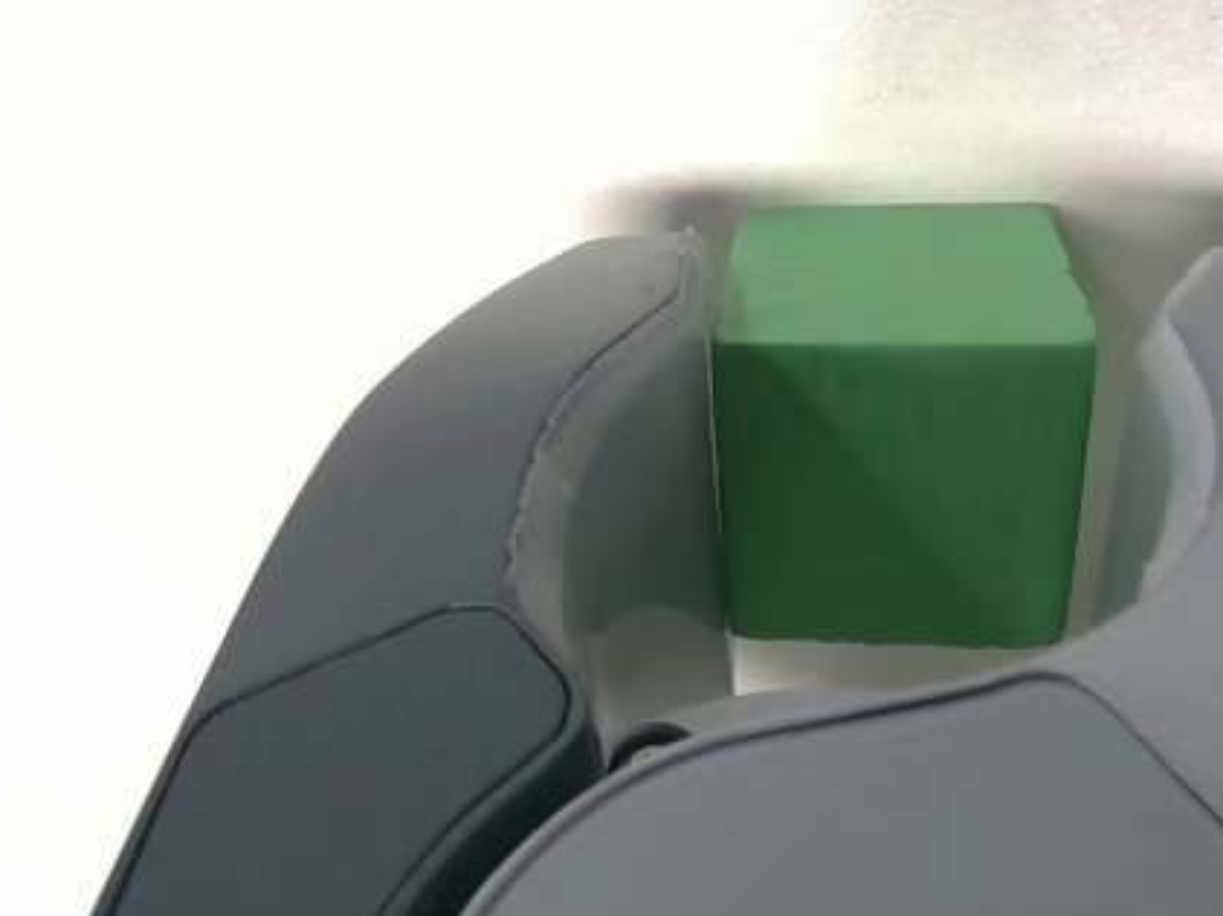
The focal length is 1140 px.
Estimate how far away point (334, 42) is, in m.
0.148
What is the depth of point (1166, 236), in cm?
14.5
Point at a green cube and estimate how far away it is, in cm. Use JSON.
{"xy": [905, 349], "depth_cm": 11.3}
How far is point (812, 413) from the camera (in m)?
0.117
